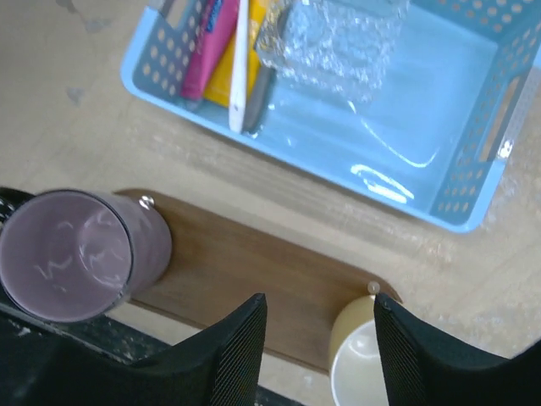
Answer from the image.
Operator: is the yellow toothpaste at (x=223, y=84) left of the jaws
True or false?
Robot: true
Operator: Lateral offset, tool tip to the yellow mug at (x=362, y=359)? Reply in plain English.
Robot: From here, 1.4 inches to the right.
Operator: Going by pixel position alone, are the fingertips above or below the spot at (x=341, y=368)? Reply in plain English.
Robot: The fingertips appear above the spot at (x=341, y=368) in the shot.
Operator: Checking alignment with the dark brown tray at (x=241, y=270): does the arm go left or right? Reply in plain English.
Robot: The answer is left.
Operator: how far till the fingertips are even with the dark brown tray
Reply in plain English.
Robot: 4.9 inches forward.
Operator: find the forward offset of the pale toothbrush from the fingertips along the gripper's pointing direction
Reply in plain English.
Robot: Close to 9.8 inches.
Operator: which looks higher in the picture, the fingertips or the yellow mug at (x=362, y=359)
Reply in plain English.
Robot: In the picture, the fingertips appear higher than the yellow mug at (x=362, y=359).
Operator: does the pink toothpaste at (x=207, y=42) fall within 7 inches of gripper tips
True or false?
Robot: false
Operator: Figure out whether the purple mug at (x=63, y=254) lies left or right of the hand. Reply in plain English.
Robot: Looks like left.
